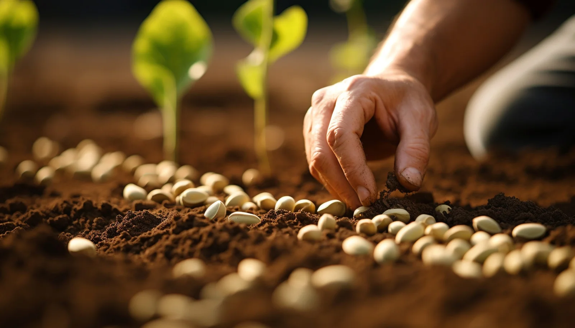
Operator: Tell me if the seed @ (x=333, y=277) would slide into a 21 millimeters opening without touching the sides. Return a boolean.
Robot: True
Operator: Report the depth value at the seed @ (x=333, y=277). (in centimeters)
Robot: 29
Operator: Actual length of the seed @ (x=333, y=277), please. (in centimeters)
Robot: 2
